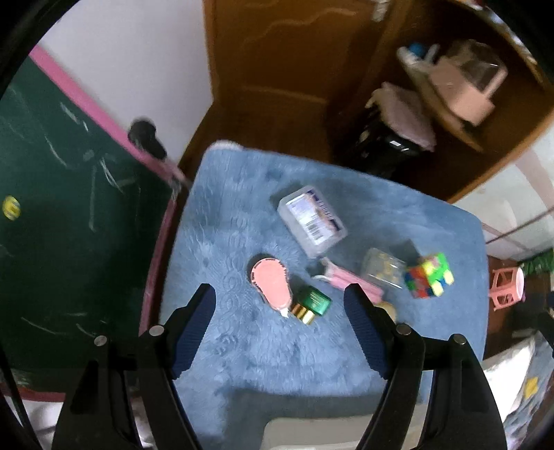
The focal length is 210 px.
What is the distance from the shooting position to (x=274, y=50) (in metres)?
0.780

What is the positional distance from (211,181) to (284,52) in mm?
954

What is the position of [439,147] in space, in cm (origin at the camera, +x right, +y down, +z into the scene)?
(71.4, -37.0, 68.6)

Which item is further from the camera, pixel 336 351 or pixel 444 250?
pixel 444 250

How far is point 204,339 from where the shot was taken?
23.8cm

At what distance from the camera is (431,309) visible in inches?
10.94

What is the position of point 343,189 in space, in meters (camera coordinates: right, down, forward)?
(0.106, -0.067, 0.327)

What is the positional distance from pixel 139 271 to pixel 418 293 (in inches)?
19.69

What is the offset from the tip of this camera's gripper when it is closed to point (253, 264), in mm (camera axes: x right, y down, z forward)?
(-32, 9, 145)

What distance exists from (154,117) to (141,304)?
2.232ft

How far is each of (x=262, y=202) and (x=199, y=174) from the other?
0.111 meters

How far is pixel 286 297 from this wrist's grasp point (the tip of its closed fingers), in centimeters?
13.2

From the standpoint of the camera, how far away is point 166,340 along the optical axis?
0.069 metres

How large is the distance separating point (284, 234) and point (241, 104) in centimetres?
119.6

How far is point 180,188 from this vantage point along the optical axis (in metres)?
0.449

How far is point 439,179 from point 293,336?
886 millimetres

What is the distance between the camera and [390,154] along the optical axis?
0.836 metres

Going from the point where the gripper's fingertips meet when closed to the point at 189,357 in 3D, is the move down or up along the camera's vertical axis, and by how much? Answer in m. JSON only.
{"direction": "down", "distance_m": 0.019}

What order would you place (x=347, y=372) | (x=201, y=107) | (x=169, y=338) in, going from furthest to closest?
(x=201, y=107) > (x=347, y=372) > (x=169, y=338)

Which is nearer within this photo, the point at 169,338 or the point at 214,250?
the point at 169,338

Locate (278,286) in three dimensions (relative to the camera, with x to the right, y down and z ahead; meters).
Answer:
(0.000, 0.068, 0.257)

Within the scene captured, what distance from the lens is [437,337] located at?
262 mm

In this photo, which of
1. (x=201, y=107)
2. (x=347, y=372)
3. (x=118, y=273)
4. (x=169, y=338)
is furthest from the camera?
(x=201, y=107)

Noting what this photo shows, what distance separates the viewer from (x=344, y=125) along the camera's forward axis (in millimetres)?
1134

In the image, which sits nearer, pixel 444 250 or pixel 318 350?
pixel 318 350

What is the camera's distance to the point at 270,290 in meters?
0.255

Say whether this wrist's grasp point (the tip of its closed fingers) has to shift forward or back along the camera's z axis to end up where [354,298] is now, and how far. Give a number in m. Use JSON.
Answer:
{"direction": "back", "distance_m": 0.032}
